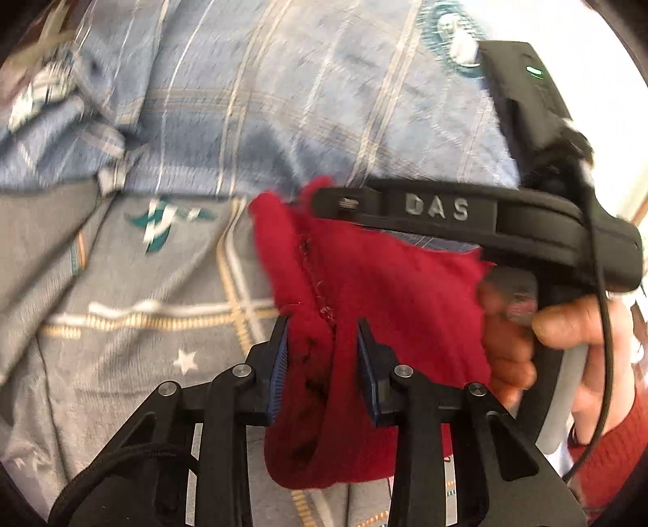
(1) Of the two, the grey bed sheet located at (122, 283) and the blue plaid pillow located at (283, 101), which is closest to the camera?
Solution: I'd say the grey bed sheet.
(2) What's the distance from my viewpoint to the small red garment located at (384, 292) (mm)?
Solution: About 182 mm from the camera.
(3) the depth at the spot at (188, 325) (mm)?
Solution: About 137 mm.
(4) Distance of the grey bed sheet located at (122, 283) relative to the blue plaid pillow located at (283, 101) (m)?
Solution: 0.203 m
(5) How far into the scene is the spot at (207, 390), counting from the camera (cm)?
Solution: Estimated at 7.1 cm.
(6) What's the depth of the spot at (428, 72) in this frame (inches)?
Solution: It's roughly 8.1 in from the lens.
